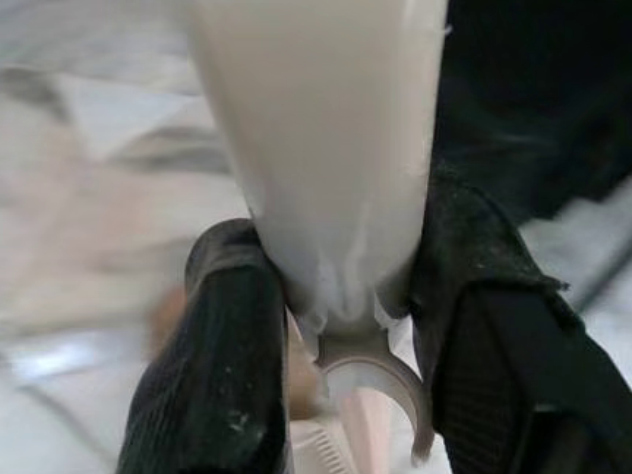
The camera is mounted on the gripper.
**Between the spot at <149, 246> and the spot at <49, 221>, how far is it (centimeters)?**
It's about 18.7 centimeters.

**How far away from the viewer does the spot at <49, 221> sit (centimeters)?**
Somewhere near 94.6 centimeters.

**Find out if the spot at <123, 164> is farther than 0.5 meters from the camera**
Yes

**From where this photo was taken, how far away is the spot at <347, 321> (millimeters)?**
It's roughly 83 millimeters from the lens.

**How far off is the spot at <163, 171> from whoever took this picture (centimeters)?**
It's about 97.3 centimeters away.

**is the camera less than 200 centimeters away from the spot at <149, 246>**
Yes

